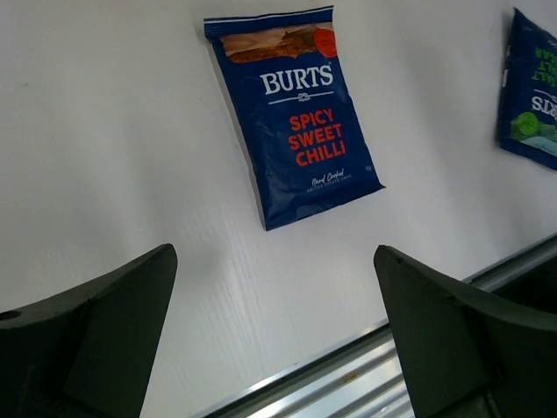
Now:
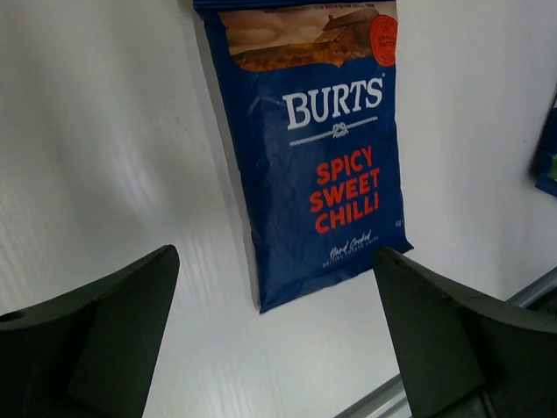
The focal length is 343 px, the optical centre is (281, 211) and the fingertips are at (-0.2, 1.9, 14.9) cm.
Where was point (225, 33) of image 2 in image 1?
[223, 45]
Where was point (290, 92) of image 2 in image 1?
[264, 73]
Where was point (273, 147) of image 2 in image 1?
[257, 105]
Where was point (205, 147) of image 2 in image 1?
[219, 114]
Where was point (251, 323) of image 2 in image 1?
[260, 238]
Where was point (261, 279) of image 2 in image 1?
[263, 200]
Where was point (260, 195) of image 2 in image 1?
[253, 136]
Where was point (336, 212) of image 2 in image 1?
[311, 152]
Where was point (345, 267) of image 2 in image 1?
[328, 199]
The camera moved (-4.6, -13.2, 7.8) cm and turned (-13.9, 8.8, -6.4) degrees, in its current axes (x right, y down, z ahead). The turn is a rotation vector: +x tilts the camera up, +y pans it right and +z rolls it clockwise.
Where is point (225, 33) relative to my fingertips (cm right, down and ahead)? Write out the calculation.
Match in image 1: (223, 45)
Lens distortion: small
Corrected for the turn = (223, 45) rotated by (13.9, -8.8, 6.4) degrees = (180, -94)
Shift in y = -94 - 33 = -127 px
Pixels from centre = -94 - 211 = -305 px
Depth = (focal length * move down - pixels from centre * move ahead) / shift = (343 * (-13.2) - (-305) * 7.8) / (-127) = (-4527.6 - (-2379)) / (-127) = -2148.6 / (-127) = 16.9 cm
Right of the camera = (x - centre x) * depth / focal length = (225 - 281) * 16.9 / 343 = -2.8 cm
Down from the camera = (y - centre y) * depth / focal length = (33 - 211) * 16.9 / 343 = -8.8 cm
From the fingertips = (right, down, depth) - fingertips = (-2.8, -8.8, 16.9) - (-0.2, 1.9, 14.9) = (-2.6, -10.7, 2.0) cm
Is that point where the fingertips would close? no
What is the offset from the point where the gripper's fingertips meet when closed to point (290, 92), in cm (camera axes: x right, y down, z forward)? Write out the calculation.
Match in image 1: (264, 73)
Lens distortion: small
Corrected for the turn = (264, 73) rotated by (13.9, -8.8, 6.4) degrees = (227, -45)
Shift in y = -45 - 92 = -137 px
Pixels from centre = -45 - 211 = -256 px
Depth = (focal length * move down - pixels from centre * move ahead) / shift = (343 * (-13.2) - (-256) * 7.8) / (-137) = (-4527.6 - (-1996.8)) / (-137) = -2530.8 / (-137) = 18.5 cm
Right of the camera = (x - centre x) * depth / focal length = (290 - 281) * 18.5 / 343 = 0.5 cm
Down from the camera = (y - centre y) * depth / focal length = (92 - 211) * 18.5 / 343 = -6.4 cm
From the fingertips = (right, down, depth) - fingertips = (0.5, -6.4, 18.5) - (-0.2, 1.9, 14.9) = (0.7, -8.3, 3.6) cm
Is that point where the fingertips would close? no
